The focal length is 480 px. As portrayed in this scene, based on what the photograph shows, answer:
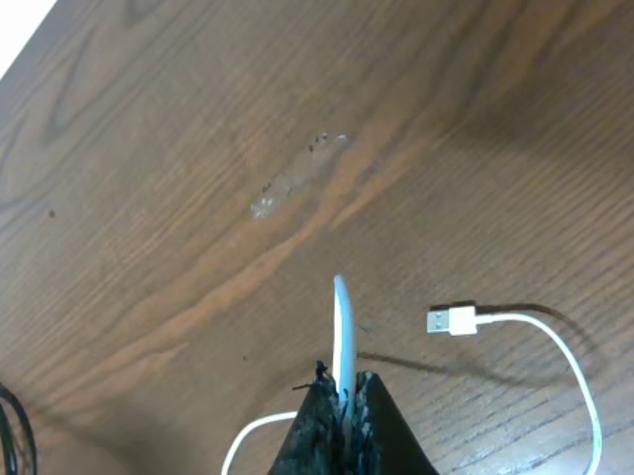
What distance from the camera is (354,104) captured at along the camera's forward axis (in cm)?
28.9

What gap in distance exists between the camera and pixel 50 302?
16.67 inches

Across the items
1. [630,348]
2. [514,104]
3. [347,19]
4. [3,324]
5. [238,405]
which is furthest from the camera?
[3,324]

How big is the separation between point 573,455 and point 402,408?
0.086 meters

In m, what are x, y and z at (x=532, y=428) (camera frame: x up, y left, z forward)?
(-0.095, -0.106, 0.230)

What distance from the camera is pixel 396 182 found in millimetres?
273

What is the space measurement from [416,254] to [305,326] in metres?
0.083

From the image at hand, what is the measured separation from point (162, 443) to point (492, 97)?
321 mm

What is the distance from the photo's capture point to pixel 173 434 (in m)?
0.344

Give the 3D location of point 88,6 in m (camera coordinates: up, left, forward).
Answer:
(0.203, 0.200, 0.424)

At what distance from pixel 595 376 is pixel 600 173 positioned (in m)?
0.096

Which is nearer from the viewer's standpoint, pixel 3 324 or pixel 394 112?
pixel 394 112

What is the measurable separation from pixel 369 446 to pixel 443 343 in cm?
19.7

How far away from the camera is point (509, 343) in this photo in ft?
0.778

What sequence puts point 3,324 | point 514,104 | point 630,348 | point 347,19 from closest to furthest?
point 630,348, point 514,104, point 347,19, point 3,324

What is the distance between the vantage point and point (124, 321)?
377mm

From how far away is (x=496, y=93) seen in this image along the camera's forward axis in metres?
0.248

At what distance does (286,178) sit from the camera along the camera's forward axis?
1.016 feet

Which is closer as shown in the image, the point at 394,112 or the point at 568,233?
the point at 568,233

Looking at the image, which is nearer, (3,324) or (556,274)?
(556,274)

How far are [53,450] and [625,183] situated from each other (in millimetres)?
465

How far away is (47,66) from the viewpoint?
449 mm

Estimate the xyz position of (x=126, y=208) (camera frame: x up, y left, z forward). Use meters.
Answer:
(0.023, 0.150, 0.383)
